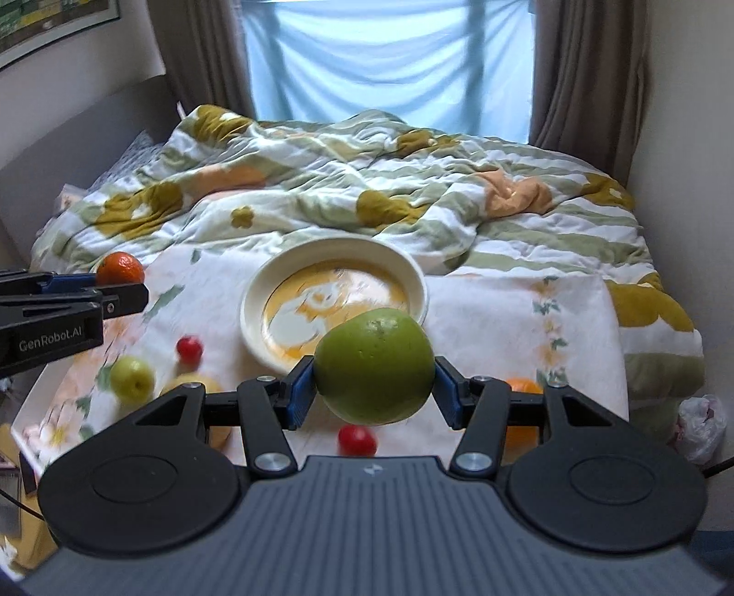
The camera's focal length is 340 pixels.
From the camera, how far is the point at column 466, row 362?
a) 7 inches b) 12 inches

b

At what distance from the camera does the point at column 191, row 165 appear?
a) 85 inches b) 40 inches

b

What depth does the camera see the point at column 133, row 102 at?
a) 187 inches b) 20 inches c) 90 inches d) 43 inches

d

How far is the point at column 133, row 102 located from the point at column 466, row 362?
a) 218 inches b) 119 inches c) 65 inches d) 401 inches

c

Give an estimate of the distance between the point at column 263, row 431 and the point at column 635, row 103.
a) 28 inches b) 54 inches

b

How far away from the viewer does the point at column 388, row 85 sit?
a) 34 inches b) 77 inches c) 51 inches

c

